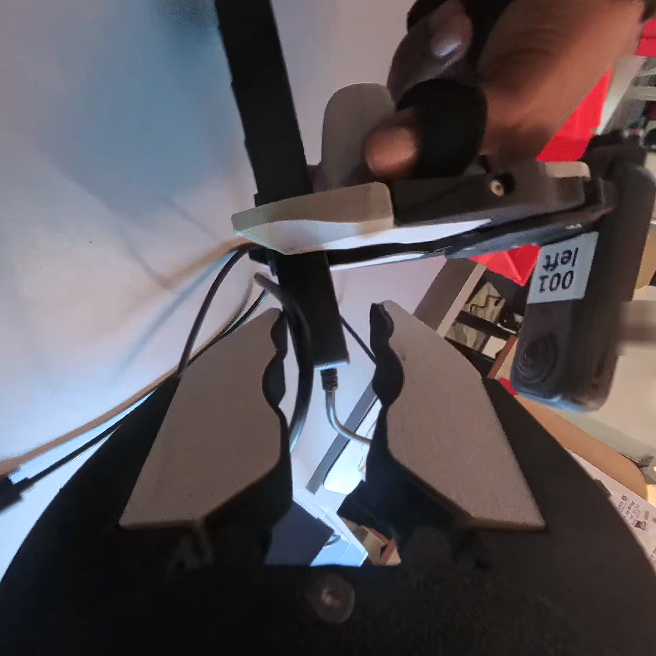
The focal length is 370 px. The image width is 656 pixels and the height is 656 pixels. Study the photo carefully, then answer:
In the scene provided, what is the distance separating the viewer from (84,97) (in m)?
0.155

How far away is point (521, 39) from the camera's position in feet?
0.449

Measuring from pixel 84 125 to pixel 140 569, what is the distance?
175 millimetres

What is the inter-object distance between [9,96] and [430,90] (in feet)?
0.490

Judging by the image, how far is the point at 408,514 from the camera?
0.226 feet

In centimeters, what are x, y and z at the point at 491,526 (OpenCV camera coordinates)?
(2.7, 3.3, 6.1)

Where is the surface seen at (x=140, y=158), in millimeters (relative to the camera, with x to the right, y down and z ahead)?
(-89, -80, 180)

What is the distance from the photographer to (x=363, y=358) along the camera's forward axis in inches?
18.55

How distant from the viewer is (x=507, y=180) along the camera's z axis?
12.6 centimetres

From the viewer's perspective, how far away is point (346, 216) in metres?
0.124

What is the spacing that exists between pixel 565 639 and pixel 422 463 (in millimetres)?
31

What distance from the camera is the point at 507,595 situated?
0.159 ft

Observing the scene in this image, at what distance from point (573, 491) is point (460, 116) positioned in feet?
0.372

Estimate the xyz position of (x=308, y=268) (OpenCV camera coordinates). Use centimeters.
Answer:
(-0.8, -2.3, 14.6)

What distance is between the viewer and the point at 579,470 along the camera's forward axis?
7.0 centimetres

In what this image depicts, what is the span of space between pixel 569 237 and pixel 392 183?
0.108 metres

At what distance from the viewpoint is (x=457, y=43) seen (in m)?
0.146
